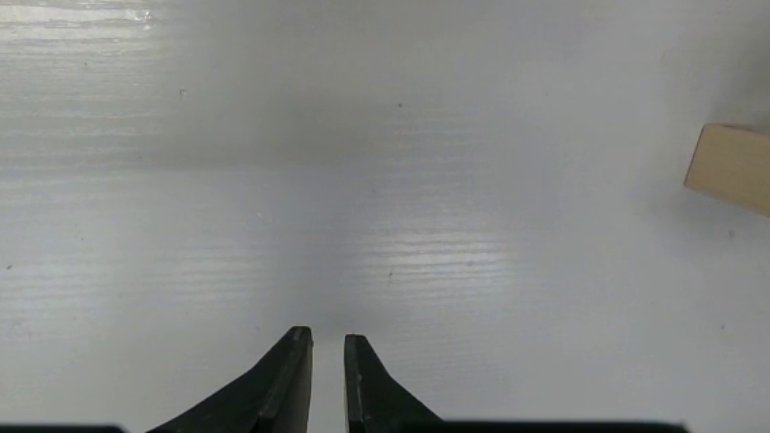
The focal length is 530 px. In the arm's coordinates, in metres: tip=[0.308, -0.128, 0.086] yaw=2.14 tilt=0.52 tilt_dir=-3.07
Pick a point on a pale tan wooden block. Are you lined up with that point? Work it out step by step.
Pale tan wooden block: pixel (735, 161)
Spot straight below the gripper: (283, 248)
Gap right in the picture ≈ 0.192 m
Gap up in the picture ≈ 0.031 m
Picture right, in the arm's axes = (cos(yaw), sin(yaw)) = (cos(2.14), sin(2.14)) = (-0.539, 0.842)
Picture up, in the arm's axes = (-sin(yaw), cos(yaw)) = (-0.842, -0.539)
Move = gap right × picture right + gap up × picture up = 0.192 × (-0.539, 0.842) + 0.031 × (-0.842, -0.539) = (-0.130, 0.145) m
Target = tip + move = (0.308, -0.128) + (-0.130, 0.145) = (0.178, 0.017) m
Length of the move = √((-0.130)² + 0.145²) = 0.195 m
Lined up (within 0.02 m)? 0.195 ≥ 0.02, so no
